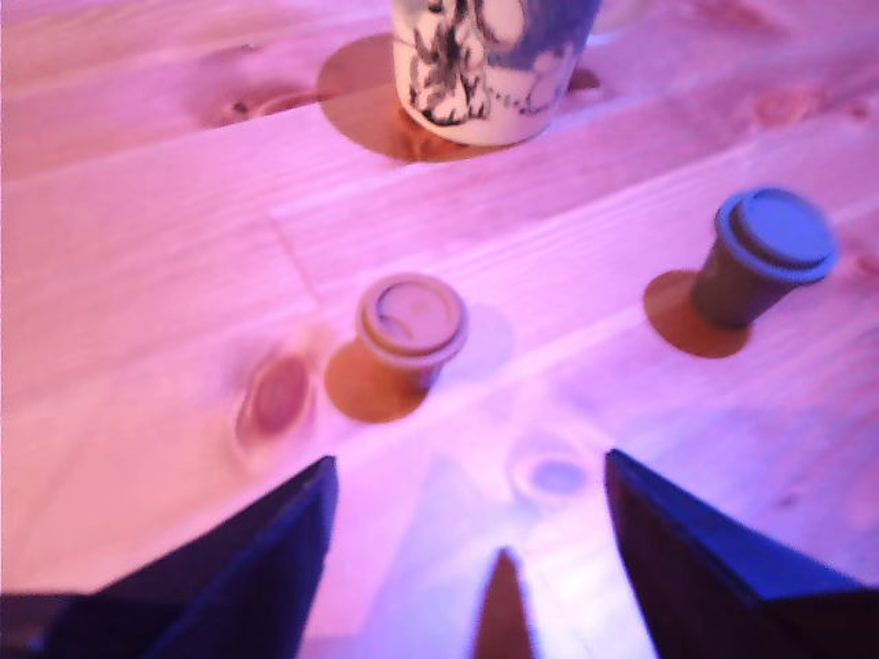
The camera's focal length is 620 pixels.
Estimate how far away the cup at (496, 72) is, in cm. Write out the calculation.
True span ≈ 6.9 cm
Opposite edges: (394, 72), (572, 72)
Span in the image = 572 - 394 = 178 px
Depth = focal length × true span / span in the image = 620 × 6.9 / 178 = 24.0 cm
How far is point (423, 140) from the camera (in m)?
0.25
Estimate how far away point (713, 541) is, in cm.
8.7
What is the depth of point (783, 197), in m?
0.19
